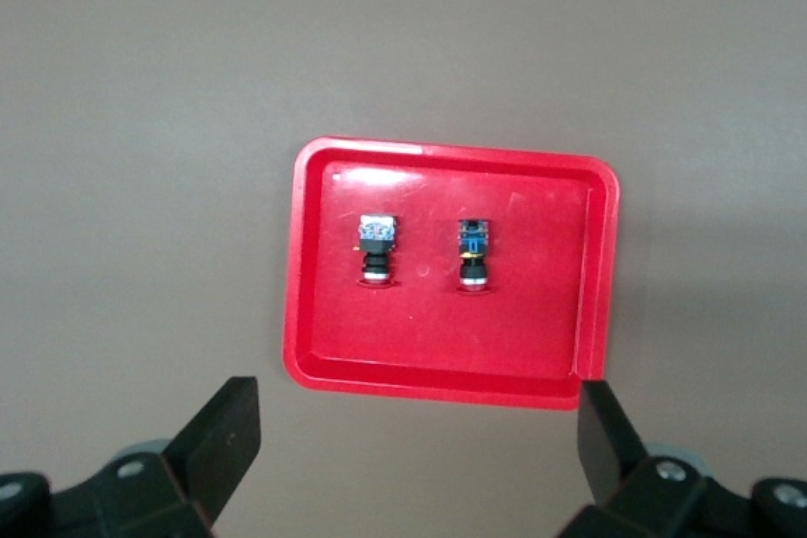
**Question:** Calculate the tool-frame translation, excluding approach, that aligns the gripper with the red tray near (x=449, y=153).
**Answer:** 0.6 centimetres to the right, 8.2 centimetres up.

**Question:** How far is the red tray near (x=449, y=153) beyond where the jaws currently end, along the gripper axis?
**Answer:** Roughly 40.2 centimetres.

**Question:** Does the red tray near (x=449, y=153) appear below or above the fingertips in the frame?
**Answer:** Above.

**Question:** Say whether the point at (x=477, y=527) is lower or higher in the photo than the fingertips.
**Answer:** Lower.

